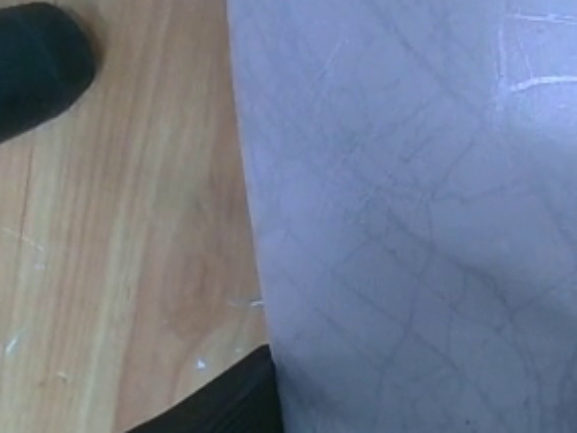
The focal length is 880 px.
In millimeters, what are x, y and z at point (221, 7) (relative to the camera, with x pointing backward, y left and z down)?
(-159, 11, -36)

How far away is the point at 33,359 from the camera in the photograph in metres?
0.194

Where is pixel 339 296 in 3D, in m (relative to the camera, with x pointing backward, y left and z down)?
(-0.124, -0.007, 0.011)

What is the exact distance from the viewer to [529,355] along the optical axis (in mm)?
119

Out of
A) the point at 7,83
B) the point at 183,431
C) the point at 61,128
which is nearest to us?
the point at 183,431

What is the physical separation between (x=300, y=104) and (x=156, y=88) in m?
0.054

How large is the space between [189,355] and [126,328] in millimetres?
14

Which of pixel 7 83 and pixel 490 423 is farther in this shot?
pixel 7 83

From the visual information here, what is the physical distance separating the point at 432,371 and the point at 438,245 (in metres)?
0.019

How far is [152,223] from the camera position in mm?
176

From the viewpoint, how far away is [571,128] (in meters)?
0.111

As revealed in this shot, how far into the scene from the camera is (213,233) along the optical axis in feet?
0.566

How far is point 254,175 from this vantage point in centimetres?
13.0

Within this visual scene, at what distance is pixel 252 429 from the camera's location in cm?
11.3

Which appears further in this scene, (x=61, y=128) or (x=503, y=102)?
(x=61, y=128)

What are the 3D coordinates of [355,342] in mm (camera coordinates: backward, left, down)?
(-125, -10, 18)

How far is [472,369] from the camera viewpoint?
0.396 ft

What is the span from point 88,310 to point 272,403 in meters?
0.073

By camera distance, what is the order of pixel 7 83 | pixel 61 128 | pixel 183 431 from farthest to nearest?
pixel 61 128, pixel 7 83, pixel 183 431

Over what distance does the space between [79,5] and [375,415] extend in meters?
0.091

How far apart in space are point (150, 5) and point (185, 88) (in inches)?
0.60

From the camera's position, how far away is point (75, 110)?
0.173 m

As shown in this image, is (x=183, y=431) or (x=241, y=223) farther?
(x=241, y=223)
